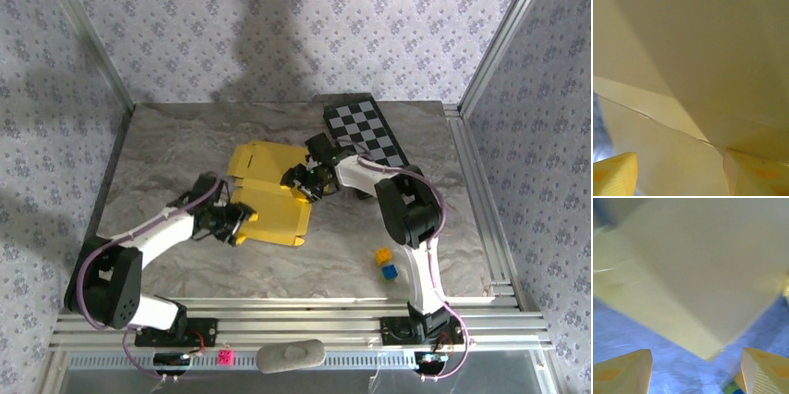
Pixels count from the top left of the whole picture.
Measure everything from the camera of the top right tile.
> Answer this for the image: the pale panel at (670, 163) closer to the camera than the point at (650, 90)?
no
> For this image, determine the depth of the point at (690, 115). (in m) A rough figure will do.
0.10 metres
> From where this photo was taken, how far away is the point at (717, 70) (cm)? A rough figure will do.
8 centimetres
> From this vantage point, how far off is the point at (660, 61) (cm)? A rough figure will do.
10 centimetres
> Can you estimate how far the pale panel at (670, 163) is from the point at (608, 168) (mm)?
80 millimetres
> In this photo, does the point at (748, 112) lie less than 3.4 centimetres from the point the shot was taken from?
no
